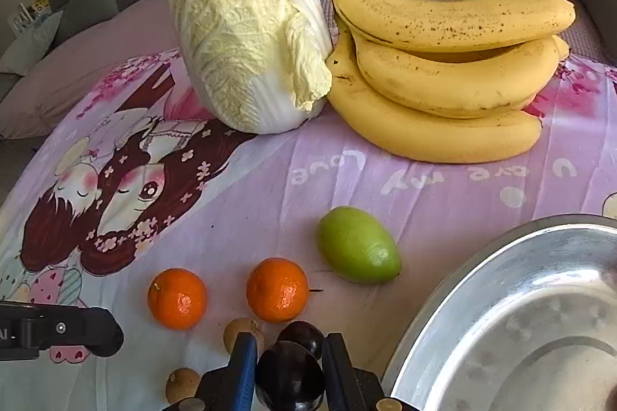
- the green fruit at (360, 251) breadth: 2.0 inches
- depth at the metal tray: 5.7 inches
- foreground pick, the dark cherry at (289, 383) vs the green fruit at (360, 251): the dark cherry
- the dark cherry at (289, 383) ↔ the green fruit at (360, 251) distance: 3.6 inches
